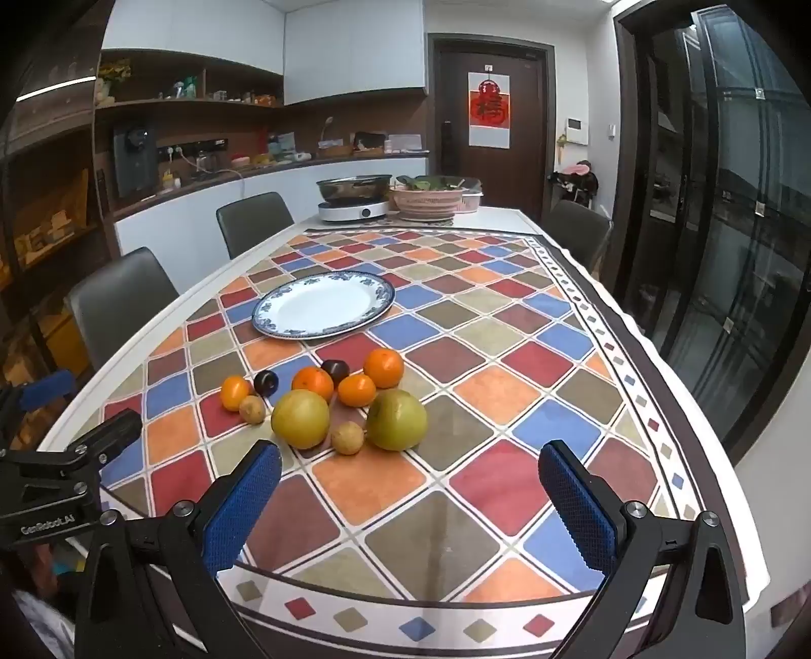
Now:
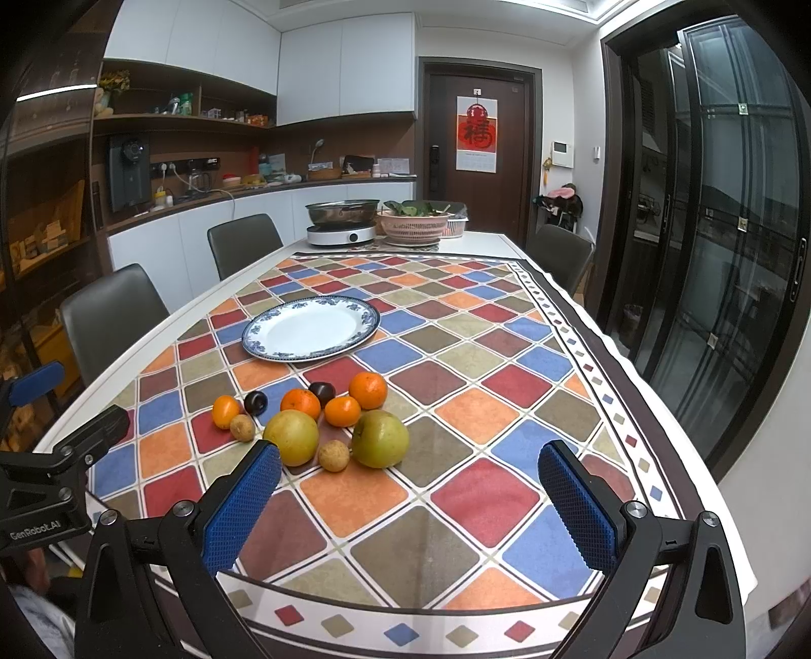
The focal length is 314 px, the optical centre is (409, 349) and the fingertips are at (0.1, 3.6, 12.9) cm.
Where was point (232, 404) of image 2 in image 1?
[241, 385]
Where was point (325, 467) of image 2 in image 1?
[338, 450]
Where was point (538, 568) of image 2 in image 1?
[560, 558]
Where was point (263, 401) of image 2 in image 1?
[274, 381]
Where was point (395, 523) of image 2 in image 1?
[413, 509]
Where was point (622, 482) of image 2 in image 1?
[645, 468]
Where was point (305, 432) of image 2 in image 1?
[315, 413]
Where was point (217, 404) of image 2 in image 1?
[226, 386]
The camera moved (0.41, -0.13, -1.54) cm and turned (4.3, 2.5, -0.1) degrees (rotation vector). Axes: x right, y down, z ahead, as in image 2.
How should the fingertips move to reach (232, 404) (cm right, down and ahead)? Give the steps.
Match in image 1: (241, 385)
Lens distortion: too large to triangulate
Estimated depth: about 28.5 cm
Right of the camera: about -18.5 cm
Down from the camera: about 5.7 cm
From the fingertips = (right, down, depth) - fingertips = (-18.5, 5.7, 28.5) - (0.1, 3.6, 12.9) = (-18.6, 2.1, 15.6) cm
Would the fingertips close on that exact spot? no
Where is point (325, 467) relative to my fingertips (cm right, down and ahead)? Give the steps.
Match in image 1: (338, 450)
Lens distortion: too large to triangulate
Estimated depth: about 24.5 cm
Right of the camera: about -7.1 cm
Down from the camera: about 10.0 cm
From the fingertips = (right, down, depth) - fingertips = (-7.1, 10.0, 24.5) - (0.1, 3.6, 12.9) = (-7.2, 6.4, 11.6) cm
Would the fingertips close on that exact spot? no
